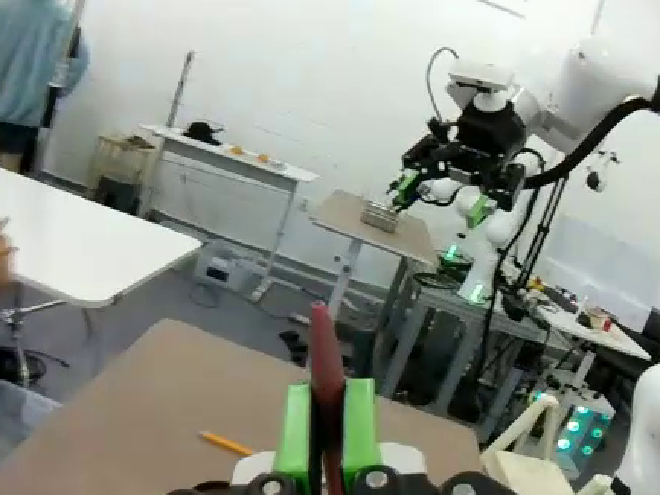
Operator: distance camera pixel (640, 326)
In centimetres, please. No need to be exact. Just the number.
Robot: 229
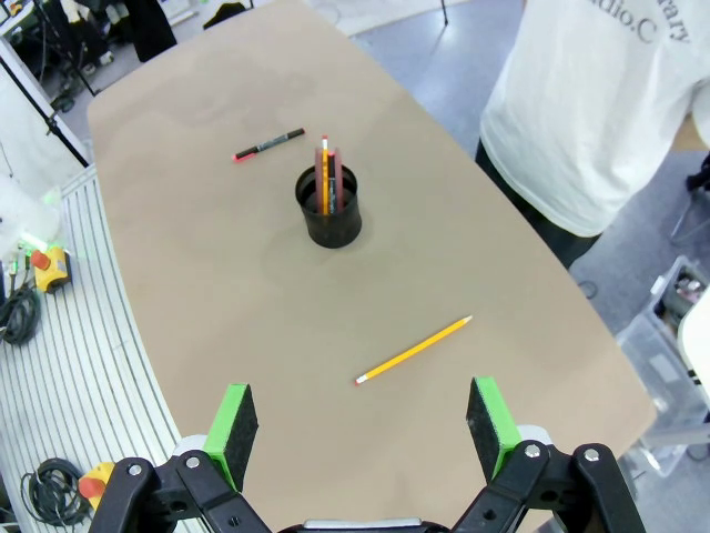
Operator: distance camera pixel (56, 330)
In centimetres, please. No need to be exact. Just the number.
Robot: 72
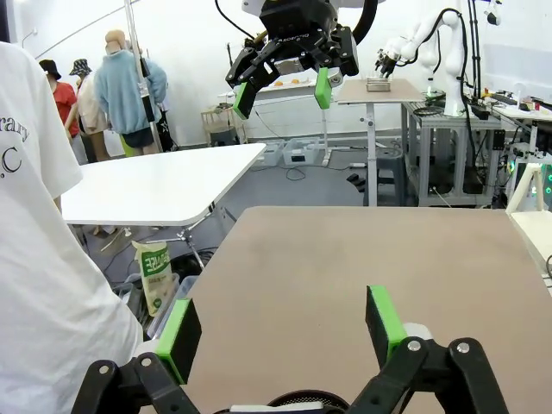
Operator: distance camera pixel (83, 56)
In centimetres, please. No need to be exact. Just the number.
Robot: 409
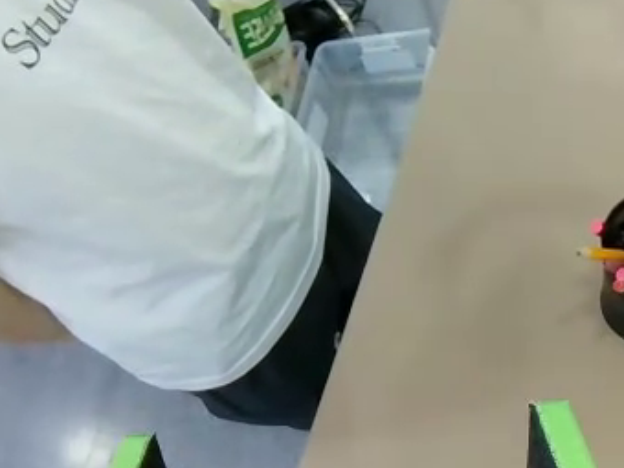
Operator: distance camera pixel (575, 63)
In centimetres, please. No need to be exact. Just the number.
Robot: 63
